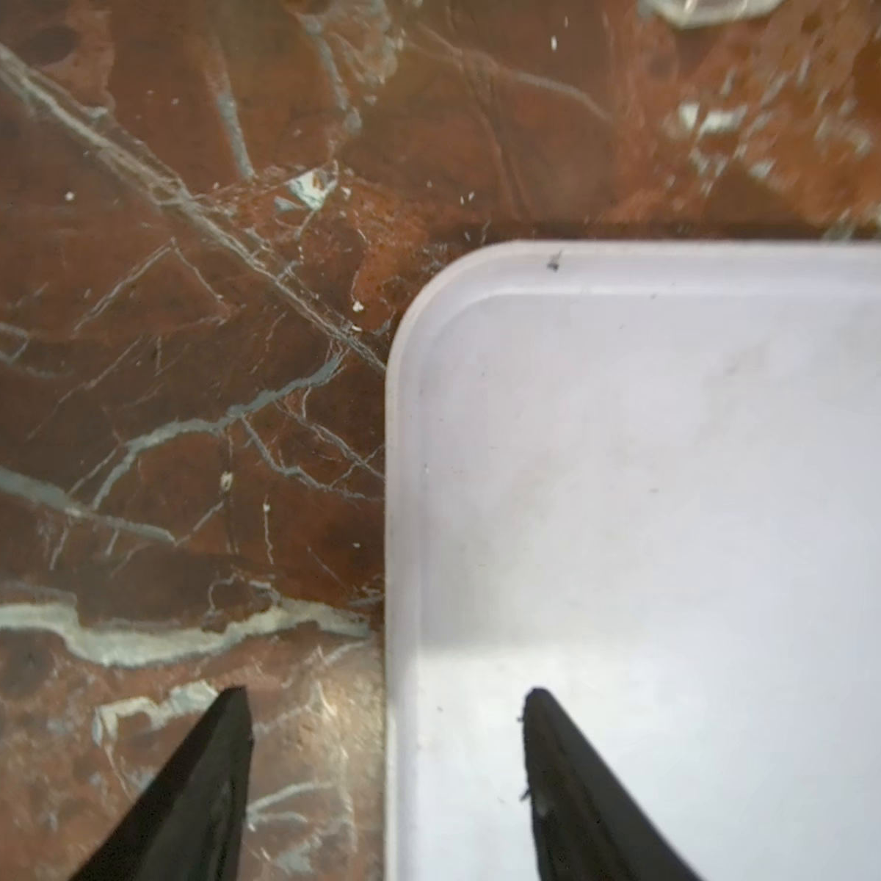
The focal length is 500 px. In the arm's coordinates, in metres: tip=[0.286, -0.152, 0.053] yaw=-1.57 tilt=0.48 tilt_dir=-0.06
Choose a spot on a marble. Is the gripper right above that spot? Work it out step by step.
Marble: pixel (73, 236)
Going straight down, the gripper lands at: (382, 646)
Gap right in the picture ≈ -0.085 m
Gap up in the picture ≈ 0.104 m
Picture right, in the arm's axes = (cos(yaw), sin(yaw)) = (cos(-1.57), sin(-1.57)) = (0.001, -1.000)
Picture up, in the arm's axes = (-sin(yaw), cos(yaw)) = (1.000, 0.001)
Move = gap right * picture right + gap up * picture up = -0.085 * (0.001, -1.000) + 0.104 * (1.000, 0.001) = (0.104, 0.085) m
Target = tip + move = (0.286, -0.152) + (0.104, 0.085) = (0.390, -0.067) m
Distance to move = sqrt(0.104^2 + 0.085^2) = 0.134 m
Lined up (within 0.02 m)? 0.134 >= 0.02, so no
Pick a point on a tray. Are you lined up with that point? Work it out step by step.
Tray: pixel (744, 515)
Going straight down, the gripper lands at: (382, 646)
Gap right in the picture ≈ 0.102 m
Gap up in the picture ≈ 0.031 m
Picture right, in the arm's axes = (cos(yaw), sin(yaw)) = (cos(-1.57), sin(-1.57)) = (0.001, -1.000)
Picture up, in the arm's axes = (-sin(yaw), cos(yaw)) = (1.000, 0.001)
Move = gap right * picture right + gap up * picture up = 0.102 * (0.001, -1.000) + 0.031 * (1.000, 0.001) = (0.031, -0.102) m
Target = tip + move = (0.286, -0.152) + (0.031, -0.102) = (0.317, -0.254) m
Distance to move = sqrt(0.031^2 + (-0.102)^2) = 0.107 m
Lined up (within 0.02 m)? 0.107 >= 0.02, so no
